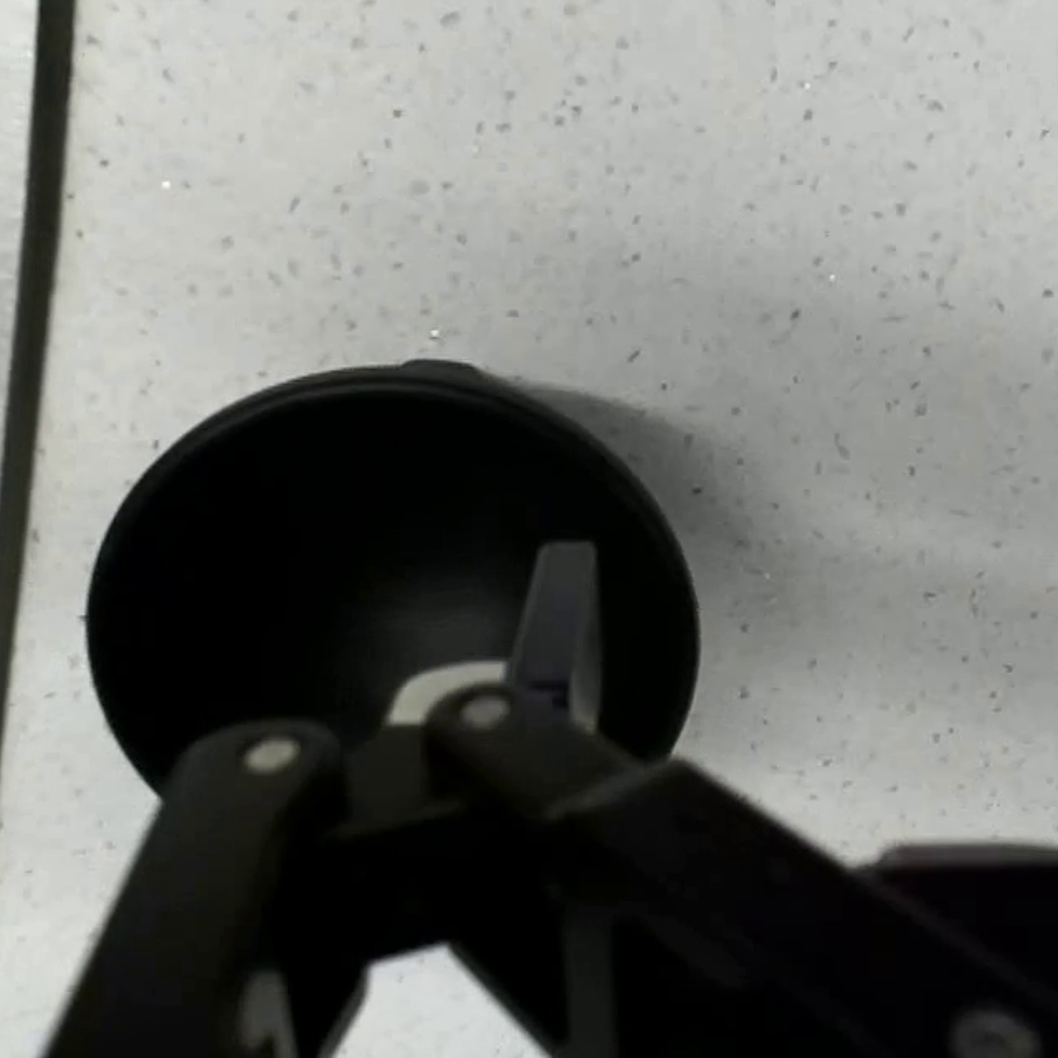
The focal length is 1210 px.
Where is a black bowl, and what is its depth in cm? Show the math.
Position in the image: (328, 534)
Edge pixels: (92, 585), (679, 552)
Size in pixels = √((679 − 92)² + (585 − 552)²) = 588 px
Actual size ≈ 11.0 cm
Depth = focal length × actual size / size in pixels = 1210 × 11.0 / 588 = 22.6 cm
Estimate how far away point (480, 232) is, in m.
0.280
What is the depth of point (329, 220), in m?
0.278
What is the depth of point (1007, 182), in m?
0.283
